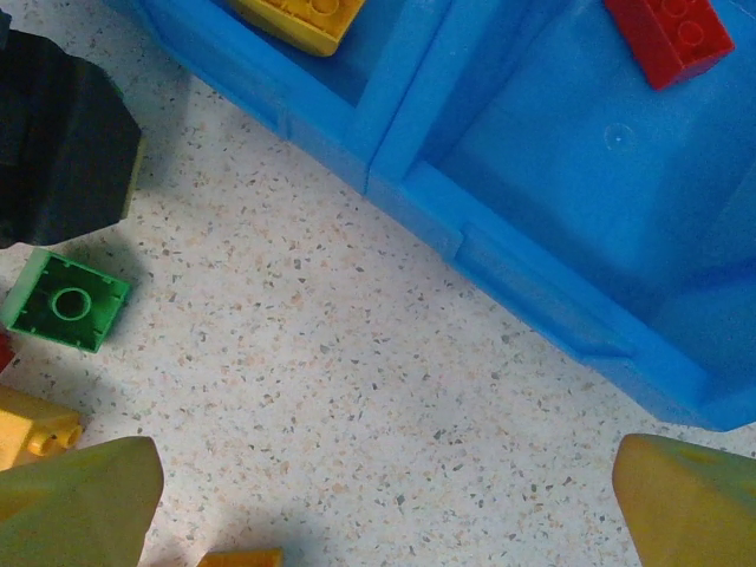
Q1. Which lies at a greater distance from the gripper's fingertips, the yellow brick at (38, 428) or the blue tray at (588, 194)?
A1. blue tray

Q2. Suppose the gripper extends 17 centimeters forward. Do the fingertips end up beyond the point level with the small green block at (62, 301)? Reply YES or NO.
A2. YES

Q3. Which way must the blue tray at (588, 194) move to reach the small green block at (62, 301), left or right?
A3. left

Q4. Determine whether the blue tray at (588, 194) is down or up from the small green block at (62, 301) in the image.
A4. up

